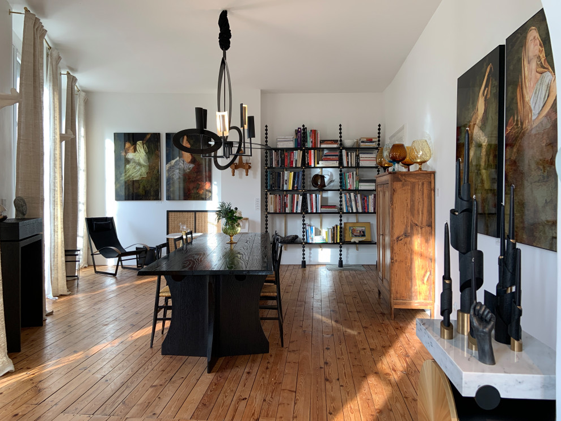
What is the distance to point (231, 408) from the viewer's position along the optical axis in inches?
94.9

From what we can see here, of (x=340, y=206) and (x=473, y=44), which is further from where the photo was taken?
(x=340, y=206)

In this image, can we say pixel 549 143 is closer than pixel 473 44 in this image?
Yes

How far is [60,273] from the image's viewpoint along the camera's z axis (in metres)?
5.12

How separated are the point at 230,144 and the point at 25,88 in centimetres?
212

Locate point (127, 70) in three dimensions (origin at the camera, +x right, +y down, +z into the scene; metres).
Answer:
(-2.22, -2.04, 5.98)

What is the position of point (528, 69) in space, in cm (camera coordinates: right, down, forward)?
(140, -80, 233)

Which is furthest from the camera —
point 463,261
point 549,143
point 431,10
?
point 431,10

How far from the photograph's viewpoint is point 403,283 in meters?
4.17

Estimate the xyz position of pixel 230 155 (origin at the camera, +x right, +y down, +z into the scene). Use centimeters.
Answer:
(-52, -57, 426)

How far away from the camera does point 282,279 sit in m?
6.17

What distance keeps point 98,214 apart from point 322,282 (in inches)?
165

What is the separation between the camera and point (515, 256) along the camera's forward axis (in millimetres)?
1645

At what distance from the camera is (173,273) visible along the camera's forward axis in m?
2.74

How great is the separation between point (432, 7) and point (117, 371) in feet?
13.8

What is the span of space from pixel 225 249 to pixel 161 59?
3.11m

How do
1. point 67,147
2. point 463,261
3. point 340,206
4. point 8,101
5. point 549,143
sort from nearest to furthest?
1. point 463,261
2. point 549,143
3. point 8,101
4. point 67,147
5. point 340,206

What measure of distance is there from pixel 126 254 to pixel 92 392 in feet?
13.7

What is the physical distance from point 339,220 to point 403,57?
300cm

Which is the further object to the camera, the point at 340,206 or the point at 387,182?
the point at 340,206

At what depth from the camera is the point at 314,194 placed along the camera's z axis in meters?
7.17

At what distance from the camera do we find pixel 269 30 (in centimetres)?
455

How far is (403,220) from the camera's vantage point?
416cm
